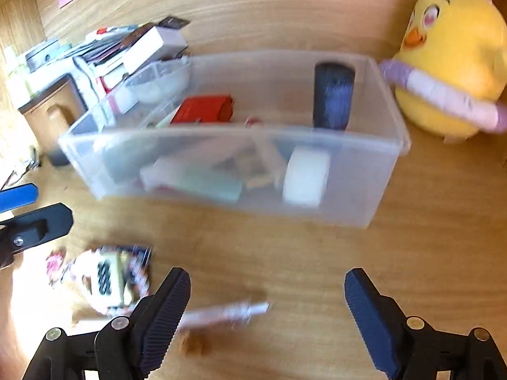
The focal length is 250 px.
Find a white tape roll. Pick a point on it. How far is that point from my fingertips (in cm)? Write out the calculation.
Where the fingertips would meet: pixel (267, 277), depth ≈ 12.9 cm
White tape roll: pixel (307, 171), depth ≈ 13.8 cm
Forward = object depth - fingertip depth = 13.8 - 12.9 = 0.9 cm
Right of the fingertips ≈ 2.2 cm
Down from the fingertips ≈ -5.7 cm
Straight-line distance = √(forward² + right² + down²) = √(0.9² + 2.2² + (-5.7)²) = 6.2 cm
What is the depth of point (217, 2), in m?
0.263
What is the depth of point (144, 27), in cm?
25.4
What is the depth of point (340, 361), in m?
0.113
